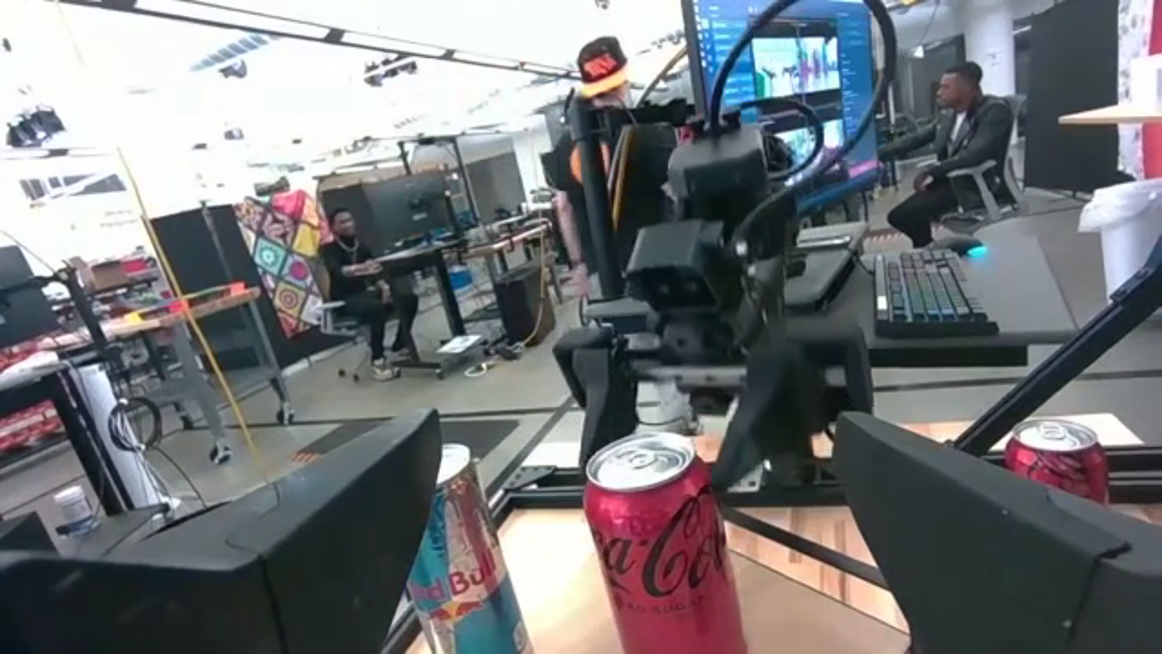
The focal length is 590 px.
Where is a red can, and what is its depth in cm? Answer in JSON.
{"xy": [650, 507], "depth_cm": 25.7}
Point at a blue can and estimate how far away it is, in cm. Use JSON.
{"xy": [462, 591], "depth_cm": 29.8}
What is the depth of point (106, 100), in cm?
417.6
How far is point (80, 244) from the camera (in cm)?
429.3
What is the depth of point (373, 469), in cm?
7.9
